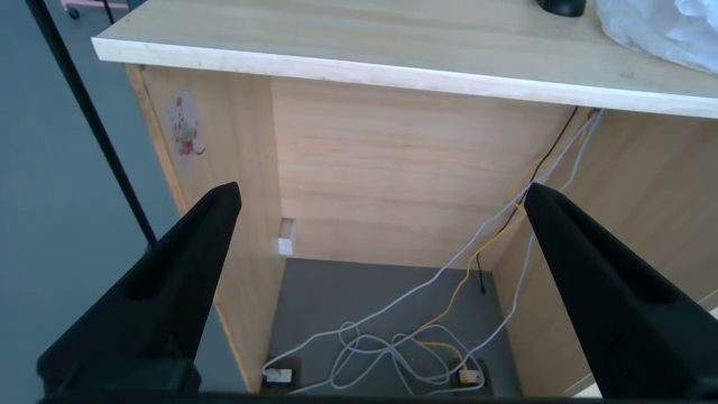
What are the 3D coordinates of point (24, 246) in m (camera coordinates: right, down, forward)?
(-1.080, 0.119, 1.197)

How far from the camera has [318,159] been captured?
999 mm

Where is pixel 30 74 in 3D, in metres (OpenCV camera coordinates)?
(-1.494, -0.613, 1.690)

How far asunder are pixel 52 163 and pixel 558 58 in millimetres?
1714

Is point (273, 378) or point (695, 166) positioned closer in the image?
point (695, 166)

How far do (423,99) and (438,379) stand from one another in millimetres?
795

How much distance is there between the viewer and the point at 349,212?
3.756ft

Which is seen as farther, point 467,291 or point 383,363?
point 467,291

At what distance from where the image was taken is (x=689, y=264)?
2.089 ft

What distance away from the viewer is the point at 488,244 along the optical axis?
4.025 feet

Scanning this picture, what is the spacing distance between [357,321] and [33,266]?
1027mm

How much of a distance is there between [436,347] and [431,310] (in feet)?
0.40

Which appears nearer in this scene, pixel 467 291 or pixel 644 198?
pixel 644 198

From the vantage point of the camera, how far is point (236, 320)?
71.1cm

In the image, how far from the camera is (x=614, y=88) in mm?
267

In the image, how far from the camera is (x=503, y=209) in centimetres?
111.9

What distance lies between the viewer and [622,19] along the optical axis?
41.0cm

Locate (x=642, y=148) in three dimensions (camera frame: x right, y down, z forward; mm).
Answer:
(563, -121, 743)

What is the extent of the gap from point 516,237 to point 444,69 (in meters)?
1.04

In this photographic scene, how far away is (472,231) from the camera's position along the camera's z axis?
1199mm

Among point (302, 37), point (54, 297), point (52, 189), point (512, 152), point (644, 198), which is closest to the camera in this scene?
point (302, 37)

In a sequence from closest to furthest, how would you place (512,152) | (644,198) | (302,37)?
(302,37)
(644,198)
(512,152)

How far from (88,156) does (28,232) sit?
0.35 metres
